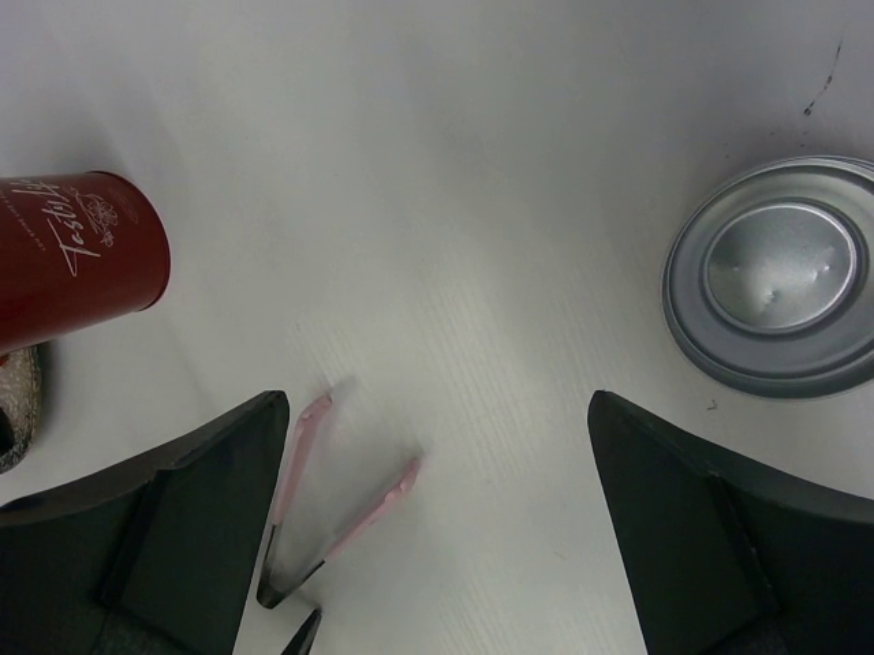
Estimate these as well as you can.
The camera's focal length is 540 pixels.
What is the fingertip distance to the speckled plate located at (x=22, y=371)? 381 millimetres
